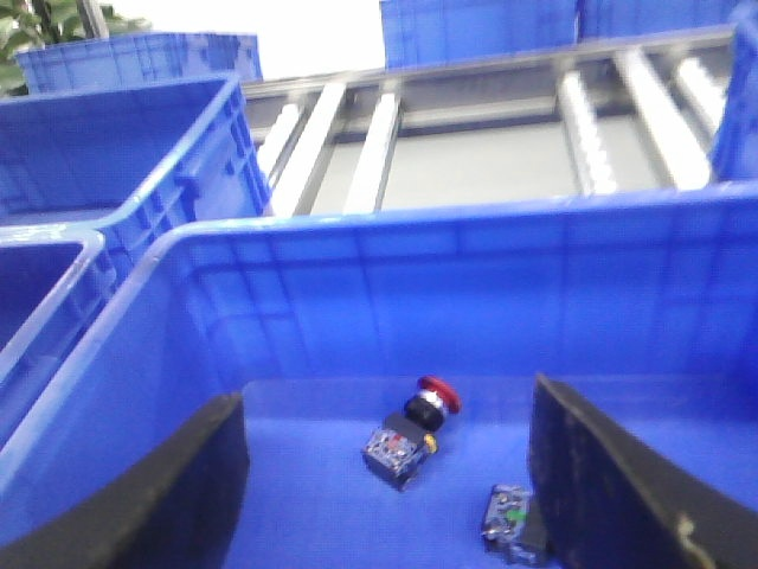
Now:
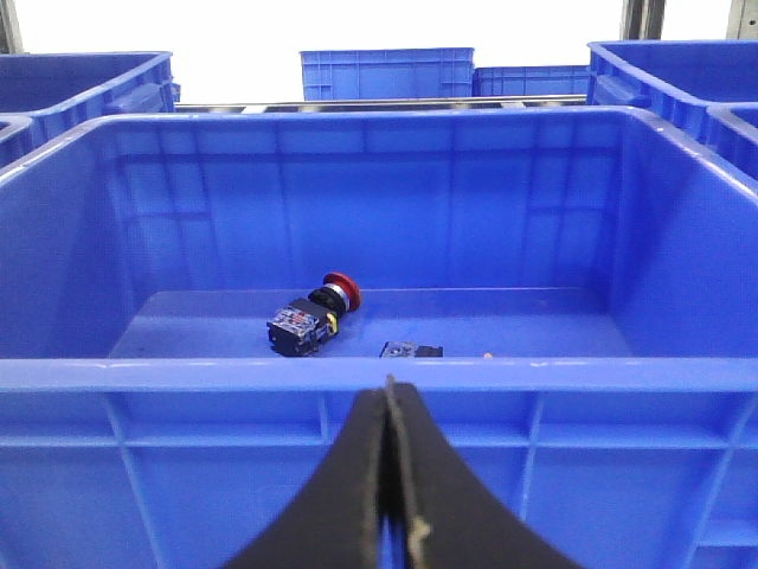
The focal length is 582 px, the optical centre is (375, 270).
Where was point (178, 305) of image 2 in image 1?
[270, 400]
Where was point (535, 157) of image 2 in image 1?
[672, 248]
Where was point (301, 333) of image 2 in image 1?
[397, 467]
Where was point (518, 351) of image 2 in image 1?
hidden
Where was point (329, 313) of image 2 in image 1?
[427, 435]
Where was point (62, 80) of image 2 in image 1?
[136, 112]
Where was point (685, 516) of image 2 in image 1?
out of view
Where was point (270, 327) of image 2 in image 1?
[365, 454]
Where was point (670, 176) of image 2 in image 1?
out of view
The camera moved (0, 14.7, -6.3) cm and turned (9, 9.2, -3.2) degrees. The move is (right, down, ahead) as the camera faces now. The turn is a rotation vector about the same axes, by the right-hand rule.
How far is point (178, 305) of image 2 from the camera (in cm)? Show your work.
Match in image 1: (270, 400)
Lens distortion: small
With the camera's turn undone = (270, 400) rotated by (-9, -9.2, 3.2) degrees = (151, 499)
Disparity in y = 499 − 305 = 194 px
Pixels from centre = 499 − 270 = 229 px
Depth = (focal length × move down − pixels from centre × move ahead) ÷ disparity = (582 × 14.7 − 229 × (-6.3)) ÷ 194 = (8555.4 − (-1442.7)) ÷ 194 = 9998.1 ÷ 194 = 51.5 cm
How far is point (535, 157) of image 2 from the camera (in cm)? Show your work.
Match in image 1: (672, 248)
Lens distortion: small
With the camera's turn undone = (672, 248) rotated by (-9, -9.2, 3.2) degrees = (562, 352)
Disparity in y = 352 − 157 = 195 px
Pixels from centre = 352 − 270 = 82 px
Depth = (focal length × move down − pixels from centre × move ahead) ÷ disparity = (582 × 14.7 − 82 × (-6.3)) ÷ 195 = (8555.4 − (-516.6)) ÷ 195 = 9072 ÷ 195 = 46.5 cm
